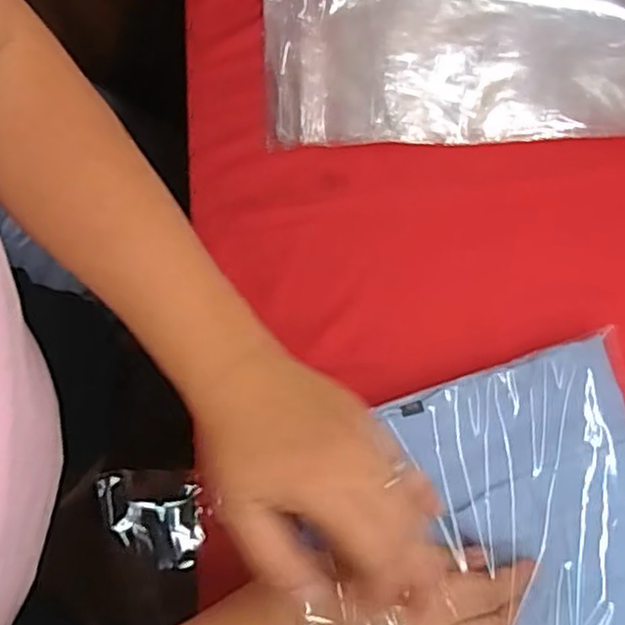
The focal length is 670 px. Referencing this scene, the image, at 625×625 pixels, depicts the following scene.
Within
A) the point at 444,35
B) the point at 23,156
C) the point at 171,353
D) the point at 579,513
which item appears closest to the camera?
the point at 23,156

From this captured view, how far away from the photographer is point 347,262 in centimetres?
57.4

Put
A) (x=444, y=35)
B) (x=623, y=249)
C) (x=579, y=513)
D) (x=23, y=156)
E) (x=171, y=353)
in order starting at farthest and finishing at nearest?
(x=444, y=35), (x=623, y=249), (x=579, y=513), (x=171, y=353), (x=23, y=156)

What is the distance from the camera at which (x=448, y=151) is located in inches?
22.91

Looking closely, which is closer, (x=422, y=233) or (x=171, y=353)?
(x=171, y=353)

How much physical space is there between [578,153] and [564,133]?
0.023 m

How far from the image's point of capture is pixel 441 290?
0.561m

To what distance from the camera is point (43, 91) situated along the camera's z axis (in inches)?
13.75

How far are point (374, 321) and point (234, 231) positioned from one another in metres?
0.149

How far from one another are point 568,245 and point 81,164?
39.7 centimetres

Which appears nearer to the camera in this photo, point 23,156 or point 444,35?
point 23,156

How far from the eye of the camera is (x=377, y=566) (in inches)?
13.97

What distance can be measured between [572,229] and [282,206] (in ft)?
0.840

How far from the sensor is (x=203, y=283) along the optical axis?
0.394 metres

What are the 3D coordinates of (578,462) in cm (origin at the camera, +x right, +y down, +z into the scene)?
(18.9, 10.3, 46.9)

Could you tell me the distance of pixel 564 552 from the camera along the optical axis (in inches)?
17.77

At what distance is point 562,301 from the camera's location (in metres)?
0.550

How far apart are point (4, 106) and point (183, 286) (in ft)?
0.420

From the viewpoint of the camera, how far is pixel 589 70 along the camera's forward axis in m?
0.594

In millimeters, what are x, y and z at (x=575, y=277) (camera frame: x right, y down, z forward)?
(228, -32, 553)

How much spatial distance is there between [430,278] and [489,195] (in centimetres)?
9.4

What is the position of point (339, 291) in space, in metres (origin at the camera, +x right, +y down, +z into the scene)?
(0.026, -0.021, 0.572)
